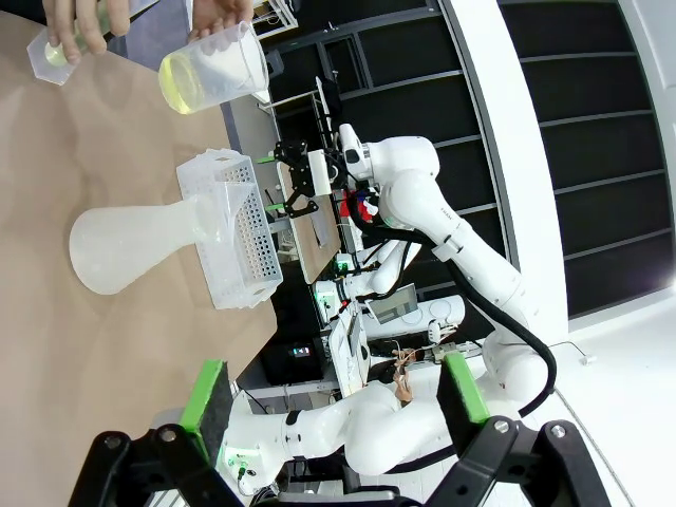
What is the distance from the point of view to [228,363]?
2.178ft

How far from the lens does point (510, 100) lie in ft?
12.59

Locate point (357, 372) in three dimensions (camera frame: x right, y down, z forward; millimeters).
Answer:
(130, 699, 2323)

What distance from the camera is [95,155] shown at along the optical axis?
419 millimetres

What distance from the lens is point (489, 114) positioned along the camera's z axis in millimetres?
3903

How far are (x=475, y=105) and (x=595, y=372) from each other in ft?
11.26

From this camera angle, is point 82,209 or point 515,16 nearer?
point 82,209

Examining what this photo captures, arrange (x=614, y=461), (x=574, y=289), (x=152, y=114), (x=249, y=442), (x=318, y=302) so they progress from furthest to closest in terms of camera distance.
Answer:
(x=574, y=289) → (x=614, y=461) → (x=318, y=302) → (x=249, y=442) → (x=152, y=114)

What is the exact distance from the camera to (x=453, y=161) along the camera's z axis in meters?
4.56

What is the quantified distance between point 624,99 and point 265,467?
5549 millimetres

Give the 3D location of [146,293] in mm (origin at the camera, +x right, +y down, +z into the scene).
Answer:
(-263, 45, 482)

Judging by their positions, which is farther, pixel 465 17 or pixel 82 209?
pixel 465 17

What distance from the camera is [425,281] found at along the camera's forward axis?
448.9 centimetres

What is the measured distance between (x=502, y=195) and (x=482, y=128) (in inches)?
35.23

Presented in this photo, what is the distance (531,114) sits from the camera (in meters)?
3.82

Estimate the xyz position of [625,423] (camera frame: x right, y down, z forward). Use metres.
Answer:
(2.679, 1.504, 2.579)

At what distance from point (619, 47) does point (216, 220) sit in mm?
5795

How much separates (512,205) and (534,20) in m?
2.50

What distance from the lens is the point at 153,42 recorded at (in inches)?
86.47

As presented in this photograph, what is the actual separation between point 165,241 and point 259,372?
2.56 m

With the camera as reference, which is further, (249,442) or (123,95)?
(249,442)

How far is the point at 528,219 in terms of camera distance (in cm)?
403.5

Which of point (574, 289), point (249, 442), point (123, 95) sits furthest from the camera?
point (574, 289)
